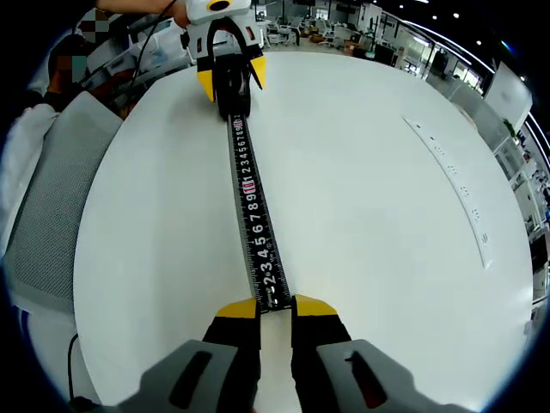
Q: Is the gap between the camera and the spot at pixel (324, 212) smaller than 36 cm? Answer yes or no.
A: Yes.
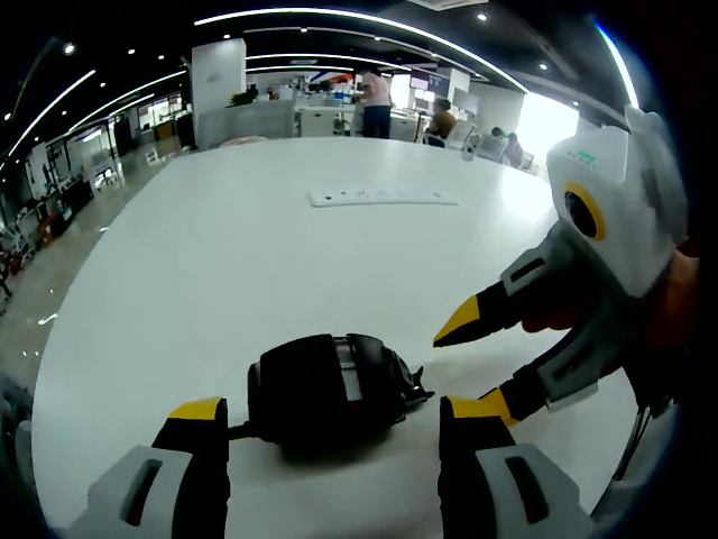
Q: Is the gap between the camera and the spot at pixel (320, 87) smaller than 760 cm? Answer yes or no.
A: Yes.
